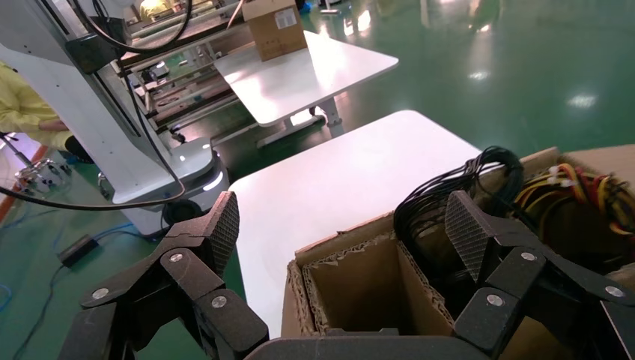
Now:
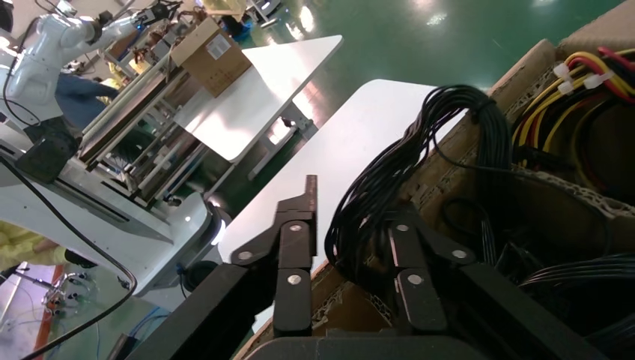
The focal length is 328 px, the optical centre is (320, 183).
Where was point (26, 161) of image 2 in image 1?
[76, 46]
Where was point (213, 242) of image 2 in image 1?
[205, 187]
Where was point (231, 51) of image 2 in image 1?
[295, 28]
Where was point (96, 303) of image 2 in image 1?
[66, 197]
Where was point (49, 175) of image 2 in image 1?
[89, 67]
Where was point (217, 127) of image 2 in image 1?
[255, 89]
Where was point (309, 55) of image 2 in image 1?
[361, 63]
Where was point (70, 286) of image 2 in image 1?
[46, 172]
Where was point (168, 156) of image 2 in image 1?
[195, 94]
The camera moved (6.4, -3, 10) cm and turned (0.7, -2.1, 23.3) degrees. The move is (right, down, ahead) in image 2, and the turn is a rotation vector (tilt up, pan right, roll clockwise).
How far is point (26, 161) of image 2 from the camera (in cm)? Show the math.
Same point in image 1: (76, 46)
Lens distortion: small
With the camera's turn undone = (76, 46) rotated by (-0.7, 2.1, -23.3) degrees = (63, 156)
Disparity in x = 63 − 26 = 37 px
Pixels from centre = 63 − 320 = -257 px
Depth = (focal length × move right − pixels from centre × move ahead) ÷ disparity = (328 × 6.4 − (-257) × 10) ÷ 37 = (2099.2 − (-2570)) ÷ 37 = 4669.2 ÷ 37 = 126.2 cm
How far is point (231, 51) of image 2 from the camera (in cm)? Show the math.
Same point in image 1: (295, 28)
Lens distortion: small
With the camera's turn undone = (295, 28) rotated by (-0.7, 2.1, -23.3) degrees = (249, 53)
Disparity in x = 249 − 231 = 18 px
Pixels from centre = 249 − 320 = -71 px
Depth = (focal length × move right − pixels from centre × move ahead) ÷ disparity = (328 × 6.4 − (-71) × 10) ÷ 18 = (2099.2 − (-710)) ÷ 18 = 2809.2 ÷ 18 = 156.1 cm
